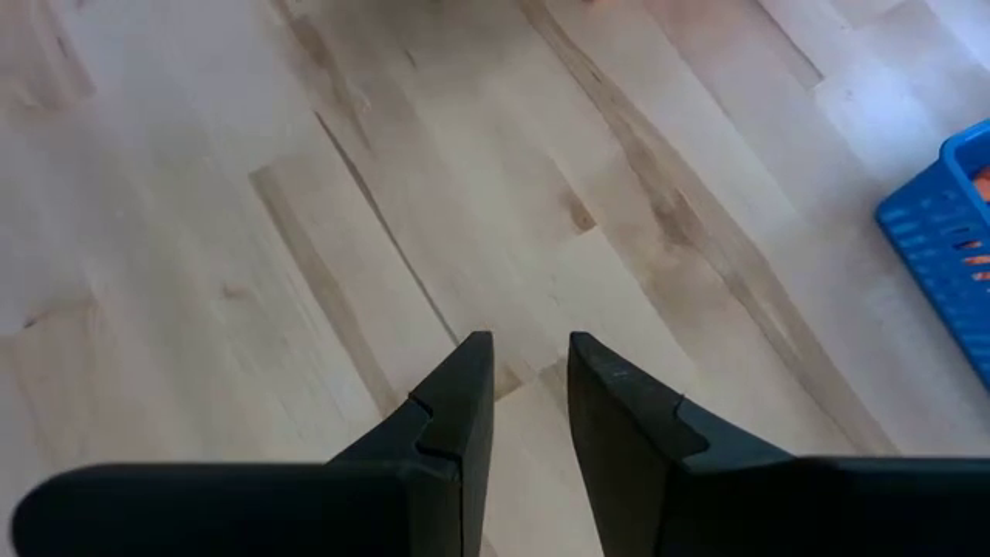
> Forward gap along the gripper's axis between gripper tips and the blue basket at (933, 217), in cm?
11 cm forward.
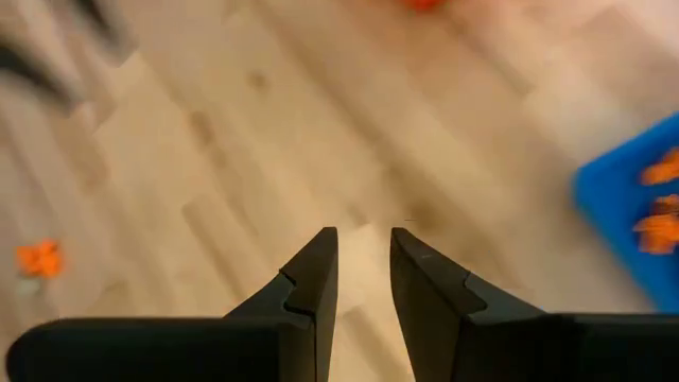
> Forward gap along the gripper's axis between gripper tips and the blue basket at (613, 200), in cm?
10 cm forward.
